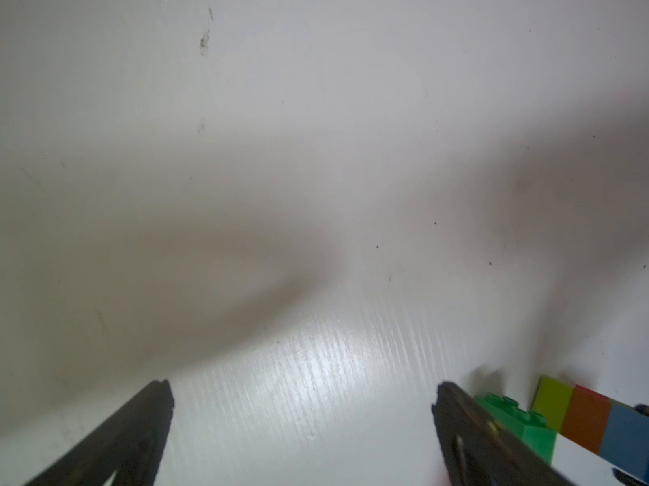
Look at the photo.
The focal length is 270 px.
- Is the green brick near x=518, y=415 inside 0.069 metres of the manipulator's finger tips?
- no
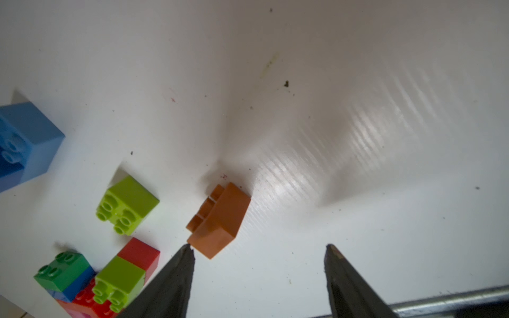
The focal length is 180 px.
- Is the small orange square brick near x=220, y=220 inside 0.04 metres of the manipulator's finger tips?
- yes
